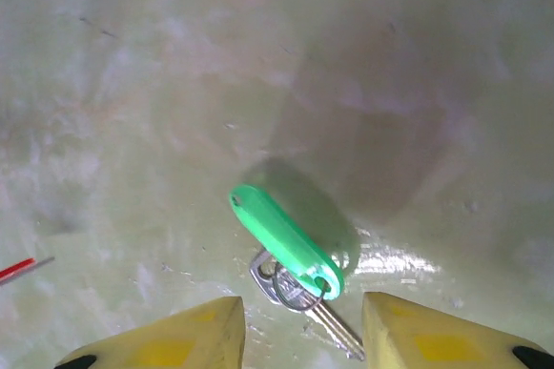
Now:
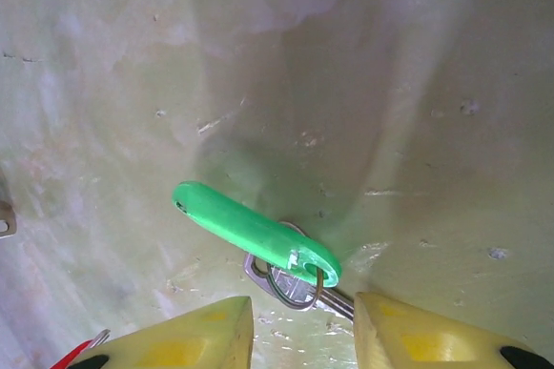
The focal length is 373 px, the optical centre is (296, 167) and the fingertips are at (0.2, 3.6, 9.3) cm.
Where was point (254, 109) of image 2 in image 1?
[315, 153]
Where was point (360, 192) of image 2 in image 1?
[374, 236]
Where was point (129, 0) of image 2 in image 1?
[244, 37]
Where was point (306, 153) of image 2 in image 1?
[344, 198]
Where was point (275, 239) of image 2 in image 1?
[305, 251]
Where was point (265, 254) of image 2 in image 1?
[291, 260]
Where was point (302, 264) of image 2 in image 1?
[314, 276]
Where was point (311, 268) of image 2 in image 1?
[318, 281]
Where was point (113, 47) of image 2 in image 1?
[210, 62]
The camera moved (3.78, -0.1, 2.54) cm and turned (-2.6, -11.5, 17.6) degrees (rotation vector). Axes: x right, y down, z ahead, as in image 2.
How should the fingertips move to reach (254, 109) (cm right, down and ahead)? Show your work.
Match in image 1: (315, 153)
Lens distortion: small
Corrected for the turn = (315, 153) rotated by (2.6, 11.5, -17.6) degrees = (383, 119)
Disparity in x = 383 − 254 = 129 px
Pixels from centre = 383 − 296 = 87 px
Depth = (focal length × move right − pixels from centre × move ahead) / disparity = (373 × 3.78 − 87 × 2.54) / 129 = (1409.94 − 220.98) / 129 = 1188.96 / 129 = 9.2 cm
Right of the camera = (x − centre x) × depth / focal length = (254 − 296) × 9.2 / 373 = -1.0 cm
Down from the camera = (y − centre y) × depth / focal length = (109 − 167) × 9.2 / 373 = -1.4 cm
Offset = (right, down, depth) − fingertips = (-1.0, -1.4, 9.2) − (0.2, 3.6, 9.3) = (-1.2, -5.0, -0.1) cm
Between the fingers? no
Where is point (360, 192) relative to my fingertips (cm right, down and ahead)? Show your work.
Match in image 1: (374, 236)
Lens distortion: small
Corrected for the turn = (374, 236) rotated by (2.6, 11.5, -17.6) degrees = (471, 183)
Disparity in x = 471 − 360 = 111 px
Pixels from centre = 471 − 296 = 175 px
Depth = (focal length × move right − pixels from centre × move ahead) / disparity = (373 × 3.78 − 175 × 2.54) / 111 = (1409.94 − 444.5) / 111 = 965.44 / 111 = 8.7 cm
Right of the camera = (x − centre x) × depth / focal length = (360 − 296) × 8.7 / 373 = 1.5 cm
Down from the camera = (y − centre y) × depth / focal length = (192 − 167) × 8.7 / 373 = 0.6 cm
Offset = (right, down, depth) − fingertips = (1.5, 0.6, 8.7) − (0.2, 3.6, 9.3) = (1.3, -3.0, -0.6) cm
Between the fingers? no
